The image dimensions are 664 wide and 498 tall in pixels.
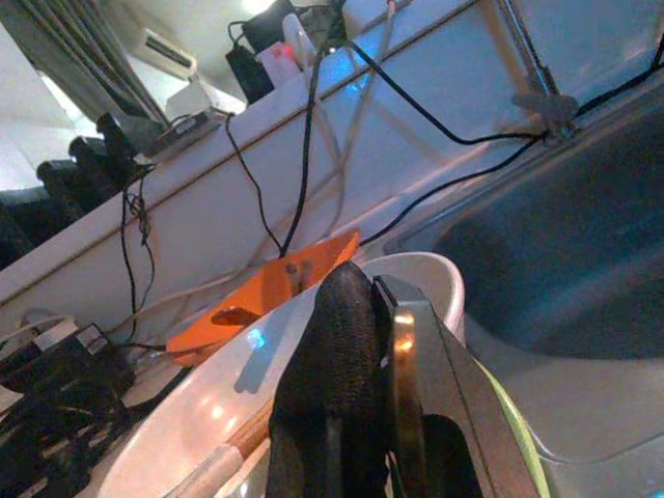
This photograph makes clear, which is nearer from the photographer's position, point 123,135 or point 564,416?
point 564,416

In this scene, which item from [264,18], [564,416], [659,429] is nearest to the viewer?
[659,429]

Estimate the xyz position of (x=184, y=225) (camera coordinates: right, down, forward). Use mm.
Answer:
(-207, -34, 579)

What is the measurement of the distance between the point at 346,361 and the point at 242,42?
2.124 ft

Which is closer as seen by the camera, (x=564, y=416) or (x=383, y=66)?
(x=564, y=416)

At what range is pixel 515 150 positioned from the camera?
54.1cm

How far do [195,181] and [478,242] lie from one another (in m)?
0.37

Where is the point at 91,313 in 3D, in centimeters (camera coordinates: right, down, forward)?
(-36.2, 9.6, 62.4)

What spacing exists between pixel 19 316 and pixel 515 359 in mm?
717

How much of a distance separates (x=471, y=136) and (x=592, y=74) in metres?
0.18

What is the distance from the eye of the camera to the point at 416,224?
0.53 metres

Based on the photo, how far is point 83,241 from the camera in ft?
1.92

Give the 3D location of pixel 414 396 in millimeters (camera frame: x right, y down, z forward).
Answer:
(12, 22, 62)

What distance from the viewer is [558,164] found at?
0.47 metres

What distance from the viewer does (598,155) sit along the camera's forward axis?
0.47 meters

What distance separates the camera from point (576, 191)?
472 millimetres

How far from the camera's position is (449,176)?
56.0 cm

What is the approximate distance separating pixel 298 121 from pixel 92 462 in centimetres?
43.8

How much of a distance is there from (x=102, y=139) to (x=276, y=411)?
26.77 inches

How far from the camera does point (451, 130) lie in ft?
1.77

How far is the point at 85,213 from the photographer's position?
0.64 meters

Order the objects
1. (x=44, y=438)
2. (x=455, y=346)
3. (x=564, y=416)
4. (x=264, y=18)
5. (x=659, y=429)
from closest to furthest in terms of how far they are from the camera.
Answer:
1. (x=455, y=346)
2. (x=659, y=429)
3. (x=564, y=416)
4. (x=44, y=438)
5. (x=264, y=18)

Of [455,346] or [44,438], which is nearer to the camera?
[455,346]
